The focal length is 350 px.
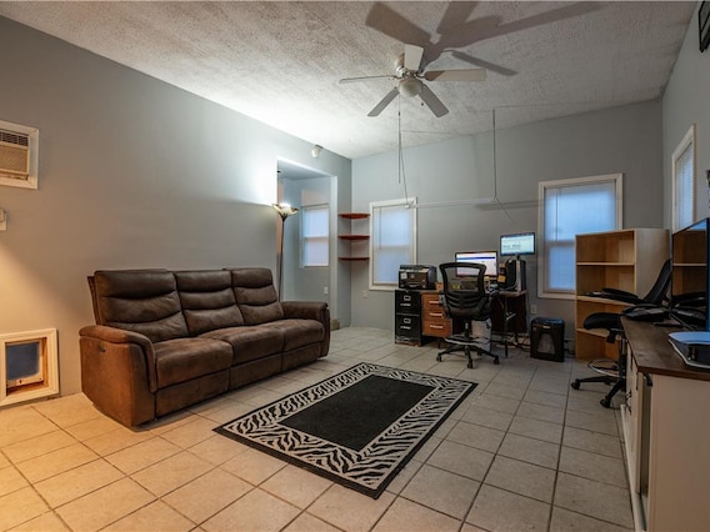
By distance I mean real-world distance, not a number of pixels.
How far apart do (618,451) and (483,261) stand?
9.37 ft

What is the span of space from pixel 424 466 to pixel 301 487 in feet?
2.21

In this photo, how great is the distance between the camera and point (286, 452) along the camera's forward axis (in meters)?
2.09

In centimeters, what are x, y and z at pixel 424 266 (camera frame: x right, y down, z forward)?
(98, 1, 493)

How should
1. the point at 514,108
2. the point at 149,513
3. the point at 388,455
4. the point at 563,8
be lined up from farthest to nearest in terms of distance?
the point at 514,108 → the point at 563,8 → the point at 388,455 → the point at 149,513

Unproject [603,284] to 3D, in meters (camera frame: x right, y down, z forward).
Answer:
(2.86, 0.21, 4.02)

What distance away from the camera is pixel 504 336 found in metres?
4.27

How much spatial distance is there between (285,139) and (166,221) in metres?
2.10

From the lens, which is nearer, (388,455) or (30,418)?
(388,455)

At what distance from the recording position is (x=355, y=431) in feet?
7.66

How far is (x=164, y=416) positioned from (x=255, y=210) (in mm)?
2709

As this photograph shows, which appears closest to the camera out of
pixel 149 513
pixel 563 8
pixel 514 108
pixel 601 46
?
pixel 149 513

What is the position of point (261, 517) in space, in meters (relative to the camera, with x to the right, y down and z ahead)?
(-0.41, 1.12, 1.56)

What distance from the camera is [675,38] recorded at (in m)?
2.77

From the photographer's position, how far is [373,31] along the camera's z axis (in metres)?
2.73

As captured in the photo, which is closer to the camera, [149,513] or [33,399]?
[149,513]

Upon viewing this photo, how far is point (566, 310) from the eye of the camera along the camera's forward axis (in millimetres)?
4362

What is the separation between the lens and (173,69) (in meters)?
3.35

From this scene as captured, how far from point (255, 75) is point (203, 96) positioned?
866 mm

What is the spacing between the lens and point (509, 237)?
4.54 meters

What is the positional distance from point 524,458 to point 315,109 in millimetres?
3948

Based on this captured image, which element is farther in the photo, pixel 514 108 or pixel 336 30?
pixel 514 108

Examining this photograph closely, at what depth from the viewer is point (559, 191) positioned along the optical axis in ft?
14.5
